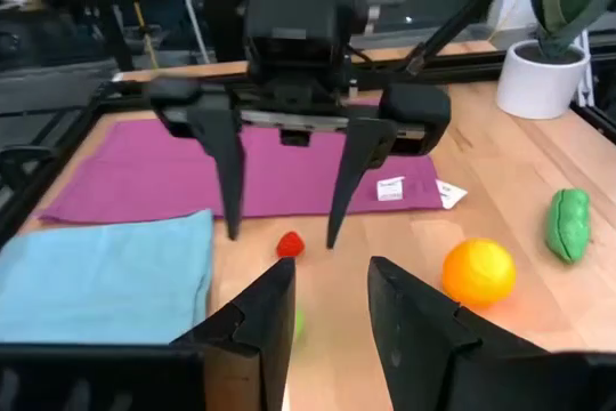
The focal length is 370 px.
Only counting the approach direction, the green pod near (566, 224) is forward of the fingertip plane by twenty-one centimetres.
